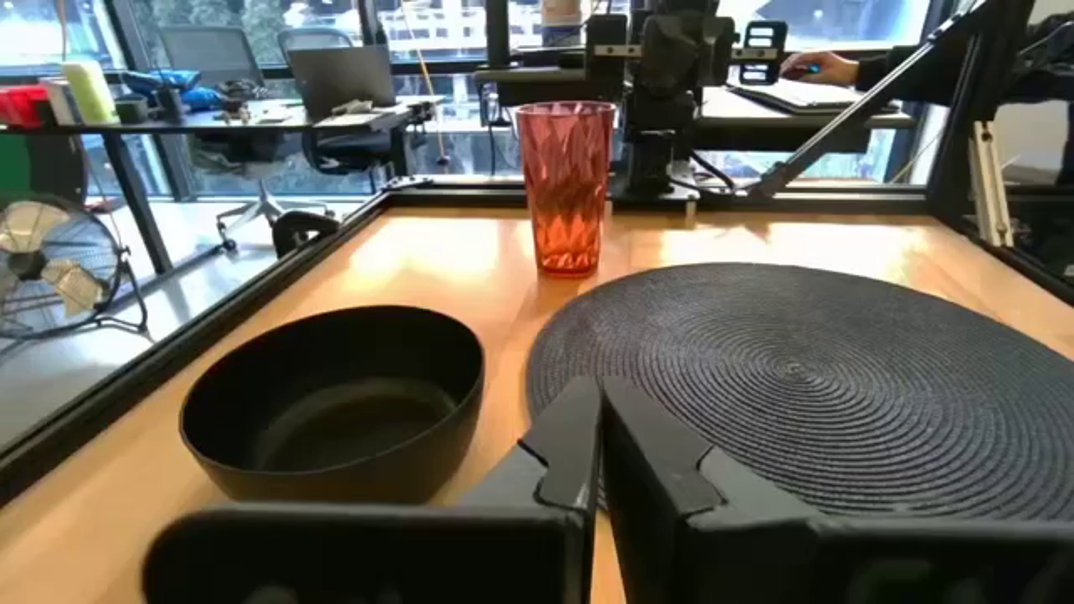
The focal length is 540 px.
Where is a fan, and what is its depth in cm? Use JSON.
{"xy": [64, 267], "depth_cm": 188.5}
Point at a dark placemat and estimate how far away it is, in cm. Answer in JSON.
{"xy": [885, 401], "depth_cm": 33.6}
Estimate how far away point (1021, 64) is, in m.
0.608
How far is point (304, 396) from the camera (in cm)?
34.8
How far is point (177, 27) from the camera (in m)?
2.832
